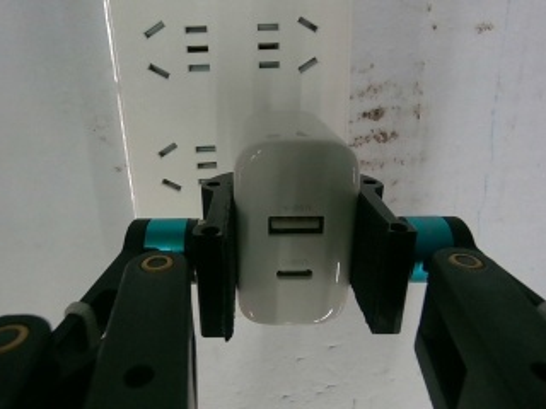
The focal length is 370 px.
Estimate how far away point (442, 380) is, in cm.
6.9
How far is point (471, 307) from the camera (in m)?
0.061
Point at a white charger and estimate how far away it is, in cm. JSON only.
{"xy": [296, 166], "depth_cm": 9.0}
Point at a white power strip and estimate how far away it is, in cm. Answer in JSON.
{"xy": [220, 60], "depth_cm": 13.5}
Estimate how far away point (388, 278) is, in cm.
8.4
